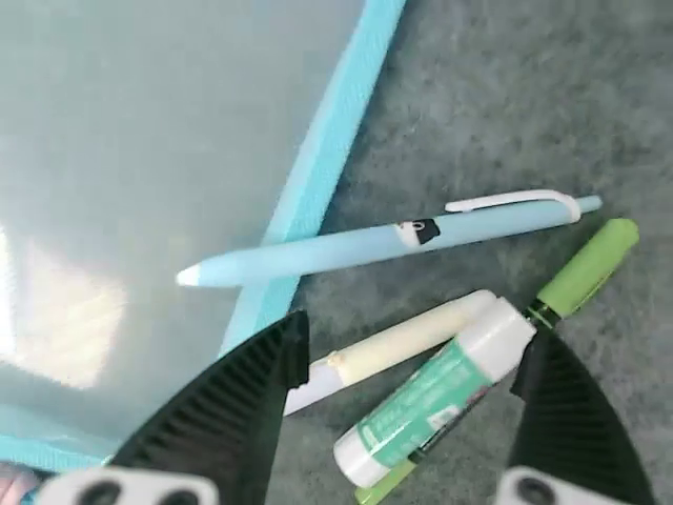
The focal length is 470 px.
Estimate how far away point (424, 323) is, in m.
0.175
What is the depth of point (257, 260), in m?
0.152
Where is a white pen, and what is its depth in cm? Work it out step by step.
Position in the image: (400, 341)
Edge pixels: (381, 330), (397, 363)
Apparent size = √((397 - 381)² + (363 - 330)²) = 37 px
Real size ≈ 1.3 cm
Depth = focal length × real size / apparent size = 470 × 1.3 / 37 = 16.5 cm
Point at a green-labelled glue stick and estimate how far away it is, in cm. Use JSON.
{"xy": [447, 395], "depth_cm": 16.2}
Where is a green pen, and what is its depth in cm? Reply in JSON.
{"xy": [584, 268], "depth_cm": 17.0}
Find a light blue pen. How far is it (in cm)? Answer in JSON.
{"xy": [389, 242], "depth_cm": 15.6}
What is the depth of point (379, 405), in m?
0.182
